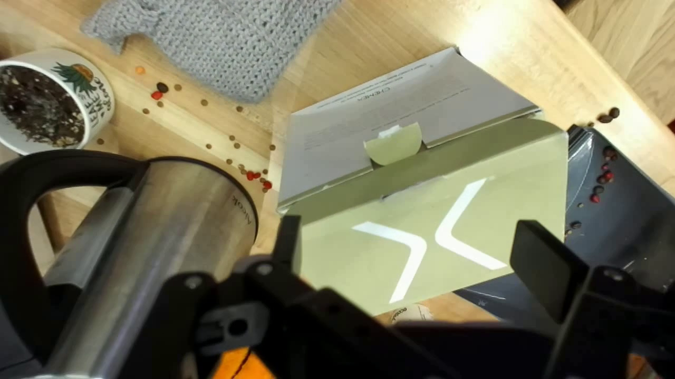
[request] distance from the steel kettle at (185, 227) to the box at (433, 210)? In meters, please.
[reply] Looks like 0.220 meters.
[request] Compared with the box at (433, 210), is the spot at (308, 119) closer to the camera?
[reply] Nope.
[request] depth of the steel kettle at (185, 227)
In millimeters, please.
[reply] The depth is 330 millimeters.
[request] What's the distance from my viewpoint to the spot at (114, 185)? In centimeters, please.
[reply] 33.5 centimeters or so.
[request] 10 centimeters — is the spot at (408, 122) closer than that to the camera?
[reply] Nope.
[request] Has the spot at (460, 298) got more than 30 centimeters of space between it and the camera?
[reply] Yep.
